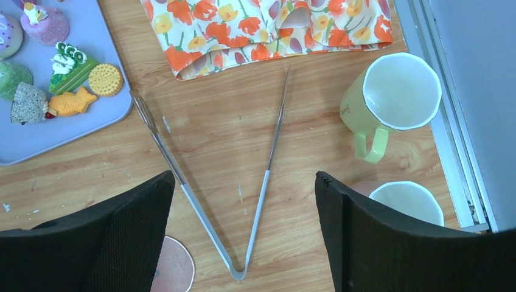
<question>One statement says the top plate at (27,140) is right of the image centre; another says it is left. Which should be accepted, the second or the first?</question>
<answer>The second.</answer>
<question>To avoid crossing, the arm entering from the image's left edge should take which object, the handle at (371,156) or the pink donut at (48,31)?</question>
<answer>The pink donut.</answer>
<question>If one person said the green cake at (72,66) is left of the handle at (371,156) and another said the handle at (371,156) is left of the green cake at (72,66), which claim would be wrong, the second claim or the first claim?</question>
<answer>The second claim.</answer>
